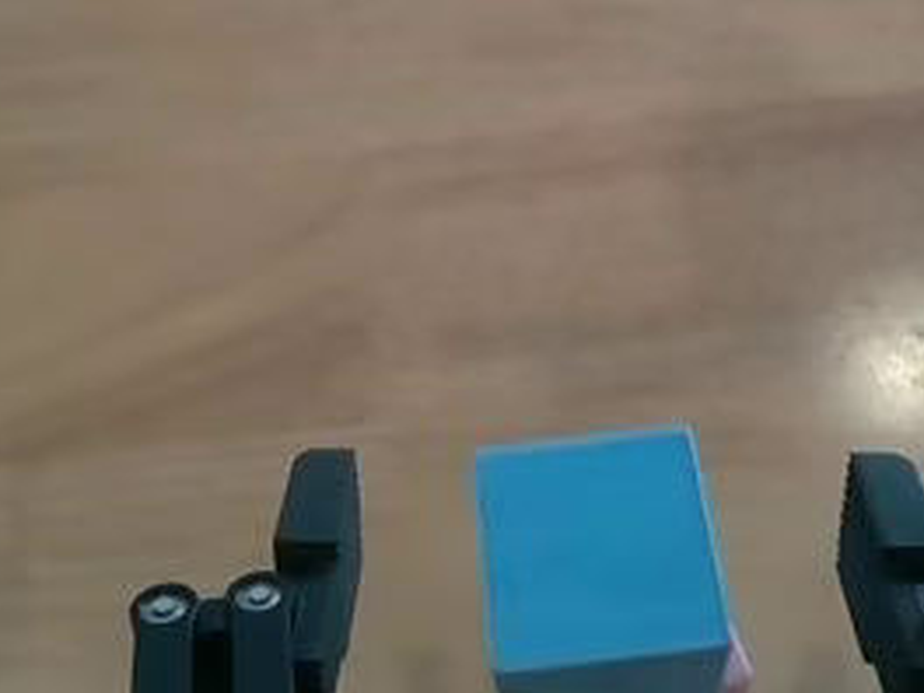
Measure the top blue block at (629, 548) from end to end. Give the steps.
Real size ≈ 2.9 cm
Endpoints: (485, 561), (715, 541)
Size in the image = √((715 − 485)² + (561 − 541)²) = 231 px
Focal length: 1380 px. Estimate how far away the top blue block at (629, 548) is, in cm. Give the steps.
Depth = focal length × real size ÷ size in the image = 1380 × 2.9 ÷ 231 = 17.3 cm
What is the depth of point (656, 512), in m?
0.177
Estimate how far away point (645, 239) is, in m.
0.318
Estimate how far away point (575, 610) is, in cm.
17.0
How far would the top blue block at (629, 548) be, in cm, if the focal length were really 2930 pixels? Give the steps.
Depth = focal length × real size ÷ size in the image = 2930 × 2.9 ÷ 231 = 36.8 cm
